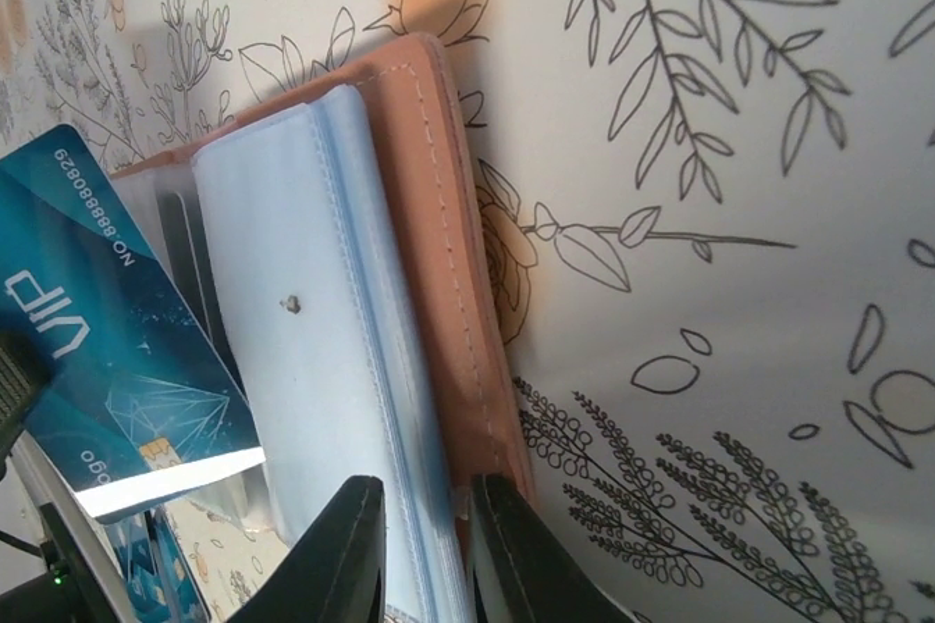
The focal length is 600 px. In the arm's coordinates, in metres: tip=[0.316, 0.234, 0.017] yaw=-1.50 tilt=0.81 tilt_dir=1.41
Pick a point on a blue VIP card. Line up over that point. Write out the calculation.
Blue VIP card: pixel (24, 255)
Spot straight below the gripper: (436, 506)
Offset right in the picture: about -0.094 m
Offset up in the picture: about 0.034 m
Picture right, in the arm's axes = (cos(yaw), sin(yaw)) = (cos(-1.50), sin(-1.50)) = (0.071, -0.997)
Picture up, in the arm's axes = (-sin(yaw), cos(yaw)) = (0.997, 0.071)
Move = offset right * picture right + offset up * picture up = -0.094 * (0.071, -0.997) + 0.034 * (0.997, 0.071) = (0.027, 0.096) m
Target = tip + move = (0.316, 0.234) + (0.027, 0.096) = (0.343, 0.330) m
Length of the move = sqrt(0.027^2 + 0.096^2) = 0.100 m
Lined up already (within 0.02 m)? 0.100 >= 0.02, so no
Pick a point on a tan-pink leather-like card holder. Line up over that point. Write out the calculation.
Tan-pink leather-like card holder: pixel (401, 77)
Spot straight below the gripper: (436, 506)
Offset right in the picture: about -0.006 m
Offset up in the picture: about 0.066 m
Picture right, in the arm's axes = (cos(yaw), sin(yaw)) = (cos(-1.50), sin(-1.50)) = (0.071, -0.997)
Picture up, in the arm's axes = (-sin(yaw), cos(yaw)) = (0.997, 0.071)
Move = offset right * picture right + offset up * picture up = -0.006 * (0.071, -0.997) + 0.066 * (0.997, 0.071) = (0.065, 0.011) m
Target = tip + move = (0.316, 0.234) + (0.065, 0.011) = (0.381, 0.245) m
Length of the move = sqrt(0.065^2 + 0.011^2) = 0.066 m
Lined up already (within 0.02 m)? 0.066 >= 0.02, so no
